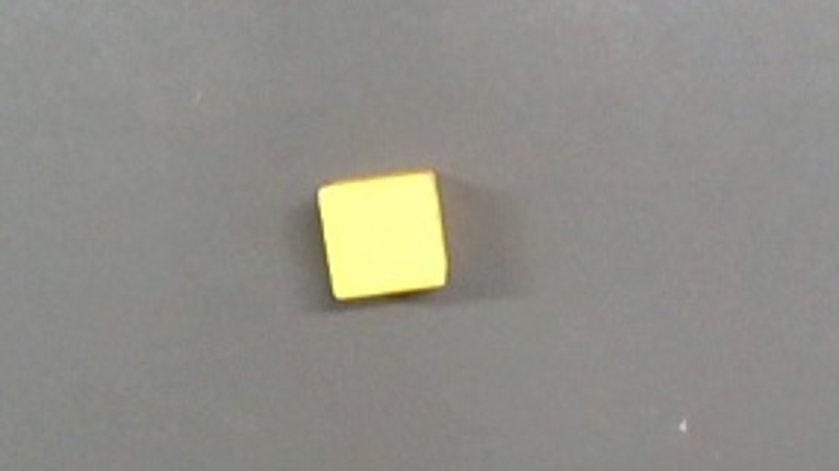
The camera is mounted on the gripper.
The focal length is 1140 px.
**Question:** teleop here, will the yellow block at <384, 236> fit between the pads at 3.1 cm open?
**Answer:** no

